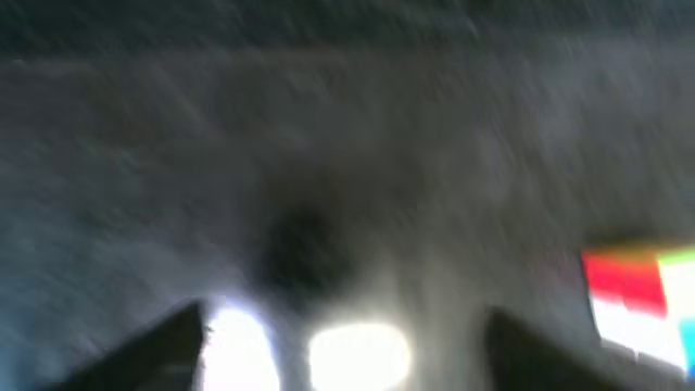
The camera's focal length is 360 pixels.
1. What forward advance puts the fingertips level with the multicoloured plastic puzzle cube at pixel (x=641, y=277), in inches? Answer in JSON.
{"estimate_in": 3.2}
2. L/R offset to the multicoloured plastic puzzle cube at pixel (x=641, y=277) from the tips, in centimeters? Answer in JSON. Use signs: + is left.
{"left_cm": -16.2}
